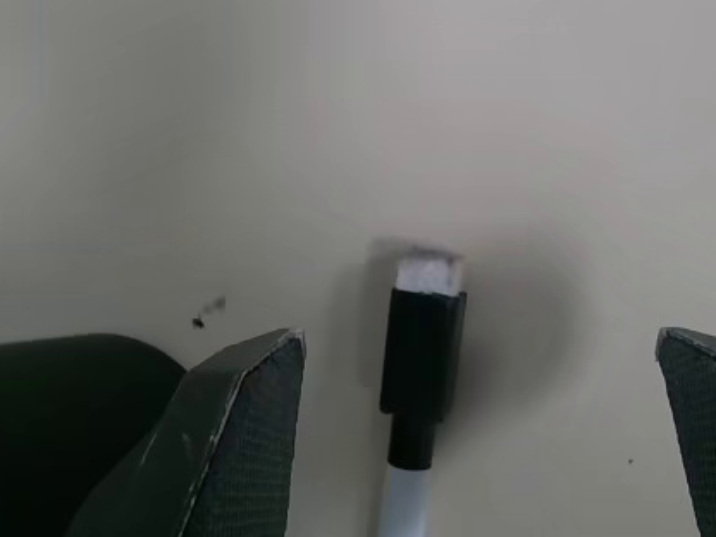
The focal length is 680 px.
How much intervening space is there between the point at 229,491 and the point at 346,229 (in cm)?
7.2

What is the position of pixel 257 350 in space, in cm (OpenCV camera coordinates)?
(-1.3, 1.1, 9.3)

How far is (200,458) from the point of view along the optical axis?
66mm

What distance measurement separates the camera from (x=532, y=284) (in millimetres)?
123

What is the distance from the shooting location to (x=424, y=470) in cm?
12.8

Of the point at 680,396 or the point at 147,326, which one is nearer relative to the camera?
the point at 680,396

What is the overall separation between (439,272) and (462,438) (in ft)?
0.106

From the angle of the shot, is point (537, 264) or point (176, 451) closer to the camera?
point (176, 451)

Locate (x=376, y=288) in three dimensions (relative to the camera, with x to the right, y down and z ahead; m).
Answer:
(0.004, 0.004, 0.133)

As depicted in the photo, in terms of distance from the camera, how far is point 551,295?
0.122 metres

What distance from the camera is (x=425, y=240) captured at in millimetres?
129

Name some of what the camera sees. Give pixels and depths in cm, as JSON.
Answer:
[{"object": "white marker", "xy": [410, 448], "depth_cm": 12.5}]

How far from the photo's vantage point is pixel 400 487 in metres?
0.129

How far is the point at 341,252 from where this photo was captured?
0.135m

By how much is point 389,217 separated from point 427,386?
0.033 m

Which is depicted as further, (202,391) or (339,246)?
(339,246)

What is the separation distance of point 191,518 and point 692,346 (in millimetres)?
68

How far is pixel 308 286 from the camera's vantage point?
137 millimetres
